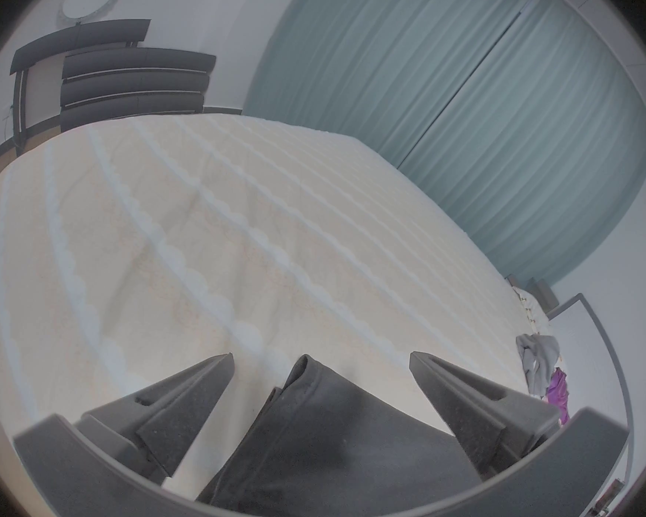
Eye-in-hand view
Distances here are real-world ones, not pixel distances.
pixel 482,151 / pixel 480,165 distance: 97 millimeters.
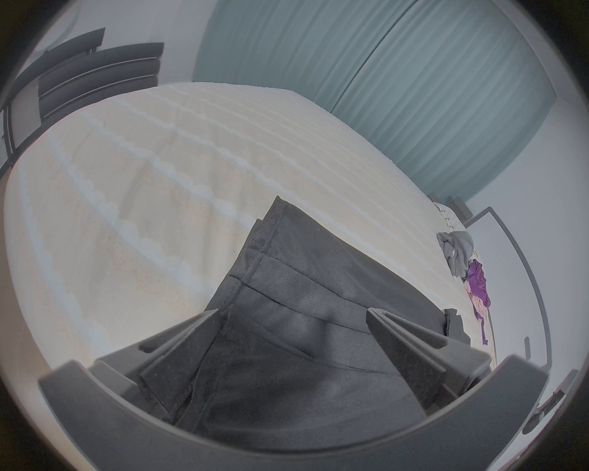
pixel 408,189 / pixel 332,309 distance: 862 millimeters.
